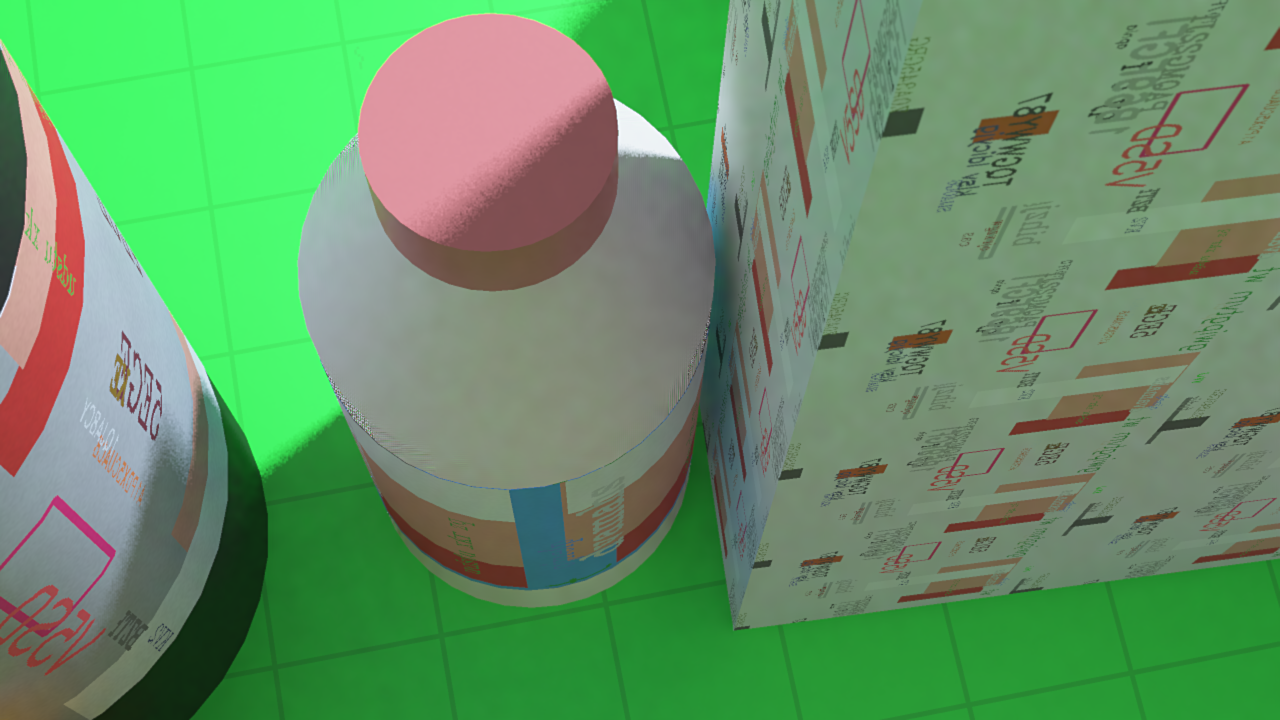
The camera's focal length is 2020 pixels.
Estimate the distance from the camera to the spot at (x=851, y=618). Round it. Answer: Looking through the camera, the spot at (x=851, y=618) is about 0.35 m away.
Estimate the distance from the camera to the bottle at (x=512, y=310). Round it. Answer: Looking through the camera, the bottle at (x=512, y=310) is about 0.25 m away.
Estimate the distance from the camera to the spot at (x=172, y=481). Round it. Answer: Looking through the camera, the spot at (x=172, y=481) is about 0.28 m away.
Estimate the distance from the camera to the spot at (x=598, y=275). Round it. Answer: Looking through the camera, the spot at (x=598, y=275) is about 0.25 m away.
Estimate the distance from the camera to the spot at (x=1005, y=190). Round it. Answer: Looking through the camera, the spot at (x=1005, y=190) is about 0.17 m away.
